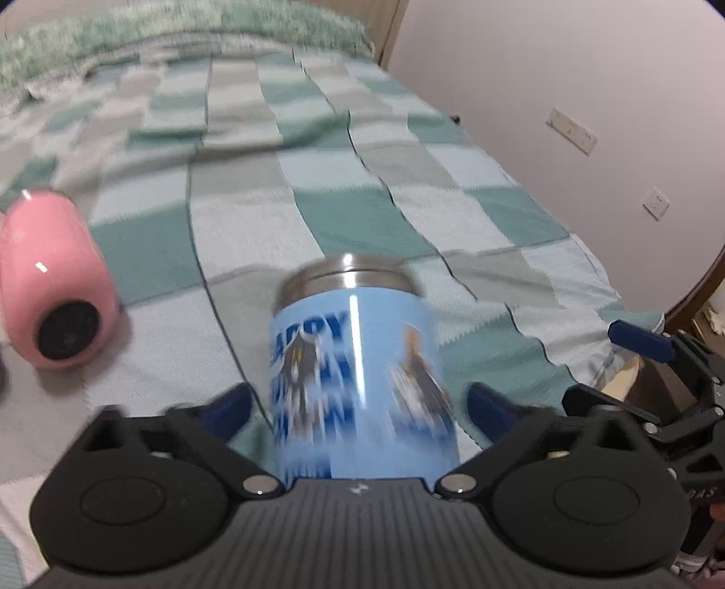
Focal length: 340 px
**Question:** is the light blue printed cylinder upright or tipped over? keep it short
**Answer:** upright

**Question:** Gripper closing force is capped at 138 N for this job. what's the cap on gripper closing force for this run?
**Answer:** The closing force is capped at 138 N.

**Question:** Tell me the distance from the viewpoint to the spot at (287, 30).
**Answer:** Estimated at 643 mm.

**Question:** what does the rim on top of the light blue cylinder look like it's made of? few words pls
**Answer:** shiny metal

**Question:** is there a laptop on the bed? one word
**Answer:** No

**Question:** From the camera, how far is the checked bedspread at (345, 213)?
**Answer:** 302 mm, roughly.

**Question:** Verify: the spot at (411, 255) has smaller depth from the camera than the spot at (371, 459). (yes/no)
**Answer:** No.

